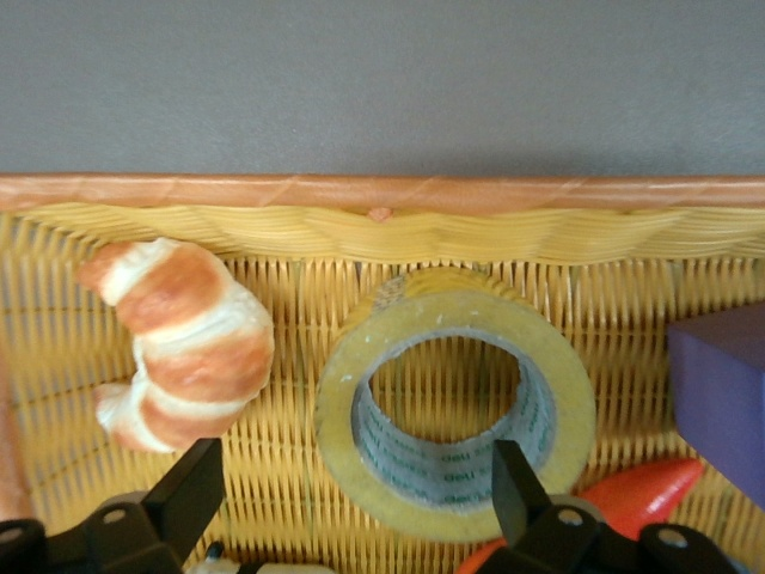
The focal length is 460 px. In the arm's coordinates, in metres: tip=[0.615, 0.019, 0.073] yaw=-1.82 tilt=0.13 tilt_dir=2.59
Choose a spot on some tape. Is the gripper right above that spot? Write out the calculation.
Tape: at (347, 443)
Spot straight below the gripper: (366, 412)
Error right in the image ≈ -0.007 m
Error up in the image ≈ -0.006 m
Image right, in the arm's axes = (cos(yaw), sin(yaw)) = (cos(-1.82), sin(-1.82)) = (-0.247, -0.969)
Image up, in the arm's axes = (-sin(yaw), cos(yaw)) = (0.969, -0.247)
Move = error right * image right + error up * image up = -0.007 * (-0.247, -0.969) + (-0.006) * (0.969, -0.247) = (-0.004, 0.008) m
Goal = tip + move = (0.615, 0.019) + (-0.004, 0.008) = (0.611, 0.027) m
Length of the move = sqrt((-0.004)^2 + 0.008^2) = 0.009 m
Lined up (within 0.02 m)? 0.009 < 0.02, so yes
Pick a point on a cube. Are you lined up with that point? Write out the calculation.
Cube: at (723, 395)
Spot straight below the gripper: (366, 412)
Error right in the image ≈ 0.145 m
Error up in the image ≈ 0.014 m
Image right, in the arm's axes = (cos(yaw), sin(yaw)) = (cos(-1.82), sin(-1.82)) = (-0.247, -0.969)
Image up, in the arm's axes = (-sin(yaw), cos(yaw)) = (0.969, -0.247)
Move = error right * image right + error up * image up = 0.145 * (-0.247, -0.969) + 0.014 * (0.969, -0.247) = (-0.022, -0.144) m
Goal = tip + move = (0.615, 0.019) + (-0.022, -0.144) = (0.593, -0.125) m
Length of the move = sqrt((-0.022)^2 + (-0.144)^2) = 0.146 m
Lined up (within 0.02 m)? 0.146 >= 0.02, so no
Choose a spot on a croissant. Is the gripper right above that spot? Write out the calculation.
Croissant: at (181, 340)
Spot straight below the gripper: (366, 412)
Error right in the image ≈ -0.071 m
Error up in the image ≈ 0.040 m
Image right, in the arm's axes = (cos(yaw), sin(yaw)) = (cos(-1.82), sin(-1.82)) = (-0.247, -0.969)
Image up, in the arm's axes = (-sin(yaw), cos(yaw)) = (0.969, -0.247)
Move = error right * image right + error up * image up = -0.071 * (-0.247, -0.969) + 0.040 * (0.969, -0.247) = (0.056, 0.059) m
Goal = tip + move = (0.615, 0.019) + (0.056, 0.059) = (0.671, 0.078) m
Length of the move = sqrt(0.056^2 + 0.059^2) = 0.081 m
Lined up (within 0.02 m)? 0.081 >= 0.02, so no
